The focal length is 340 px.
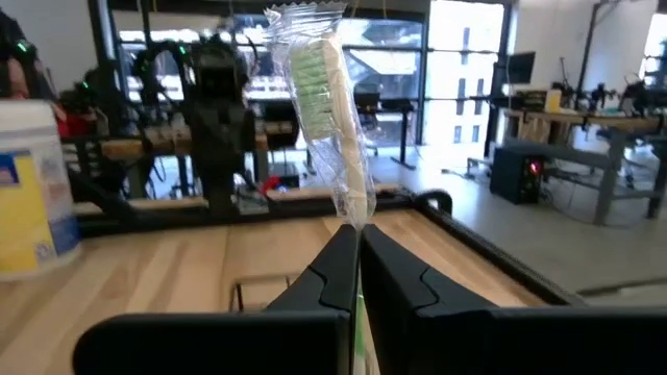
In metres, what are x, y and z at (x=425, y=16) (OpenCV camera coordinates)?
(1.296, -2.318, 4.661)

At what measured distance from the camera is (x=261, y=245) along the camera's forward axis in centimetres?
51.2

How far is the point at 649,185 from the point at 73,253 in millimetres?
3906

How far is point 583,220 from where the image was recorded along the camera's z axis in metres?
2.72

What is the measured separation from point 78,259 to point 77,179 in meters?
0.12

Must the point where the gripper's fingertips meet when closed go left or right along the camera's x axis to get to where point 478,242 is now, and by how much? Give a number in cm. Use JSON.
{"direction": "right", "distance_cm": 20.4}

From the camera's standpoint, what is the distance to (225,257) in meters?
0.48

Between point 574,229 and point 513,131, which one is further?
point 513,131

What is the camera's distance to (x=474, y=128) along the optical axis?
5098mm

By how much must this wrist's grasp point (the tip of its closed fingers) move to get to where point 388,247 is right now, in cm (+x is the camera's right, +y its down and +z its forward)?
(0.4, -0.2, -2.2)

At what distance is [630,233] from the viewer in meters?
2.48

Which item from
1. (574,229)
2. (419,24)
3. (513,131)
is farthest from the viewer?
(419,24)

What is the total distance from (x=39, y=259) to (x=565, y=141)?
155.06 inches

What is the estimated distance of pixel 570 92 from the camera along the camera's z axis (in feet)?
11.00

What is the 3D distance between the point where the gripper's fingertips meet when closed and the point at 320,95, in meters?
0.05

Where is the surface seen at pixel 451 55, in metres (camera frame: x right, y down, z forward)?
(1.727, -1.851, 4.870)

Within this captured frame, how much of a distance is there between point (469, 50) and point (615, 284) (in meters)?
3.94

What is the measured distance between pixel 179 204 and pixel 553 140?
375.4cm

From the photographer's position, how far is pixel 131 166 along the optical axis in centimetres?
143.8

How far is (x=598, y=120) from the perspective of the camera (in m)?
2.64

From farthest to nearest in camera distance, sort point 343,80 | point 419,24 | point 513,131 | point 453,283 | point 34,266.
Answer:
point 419,24 → point 513,131 → point 34,266 → point 343,80 → point 453,283

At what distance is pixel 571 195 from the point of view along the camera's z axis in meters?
3.01

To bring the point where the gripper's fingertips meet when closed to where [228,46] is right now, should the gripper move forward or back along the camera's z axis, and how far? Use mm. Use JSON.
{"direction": "forward", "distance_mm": 287}

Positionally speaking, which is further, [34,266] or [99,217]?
[99,217]

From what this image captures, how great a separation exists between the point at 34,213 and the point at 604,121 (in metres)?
3.34

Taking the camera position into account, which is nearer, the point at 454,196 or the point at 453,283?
the point at 453,283

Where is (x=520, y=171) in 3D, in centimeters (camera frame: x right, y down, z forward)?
(168.3, -11.7, 301.5)
